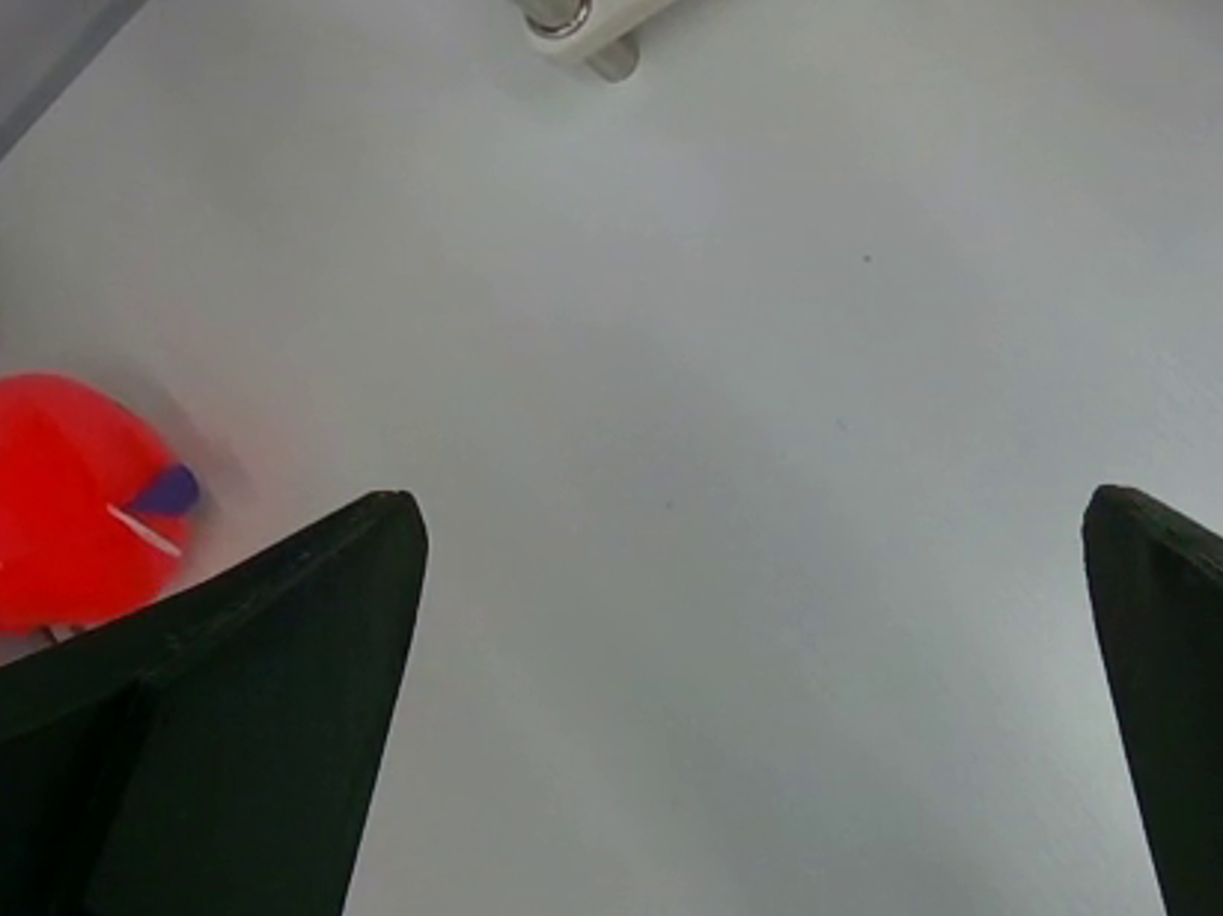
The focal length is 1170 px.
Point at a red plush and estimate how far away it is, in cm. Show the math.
Pixel: (49, 504)
Endpoints: (27, 630), (67, 377)
Size in pixels = sqrt((67 - 27)^2 + (630 - 377)^2) = 256 px
True size: about 11.3 cm
Distance = focal length * true size / size in pixels = 1170 * 11.3 / 256 = 51.6 cm
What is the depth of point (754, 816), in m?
0.499
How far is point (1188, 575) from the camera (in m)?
0.112
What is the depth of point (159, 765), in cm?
8.6
